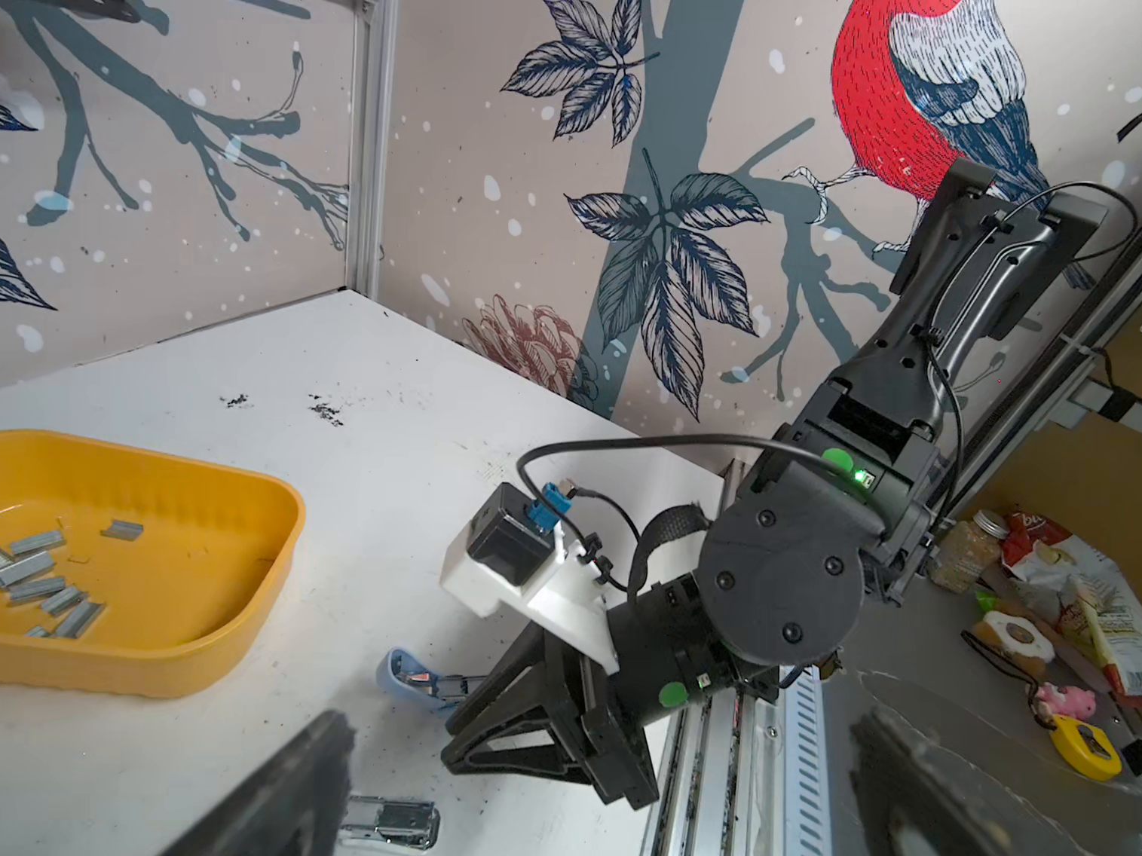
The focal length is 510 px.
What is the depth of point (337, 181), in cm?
80.7
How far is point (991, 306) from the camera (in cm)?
28.6
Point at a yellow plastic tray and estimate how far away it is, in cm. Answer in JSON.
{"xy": [188, 588], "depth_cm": 40.2}
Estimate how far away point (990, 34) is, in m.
0.53
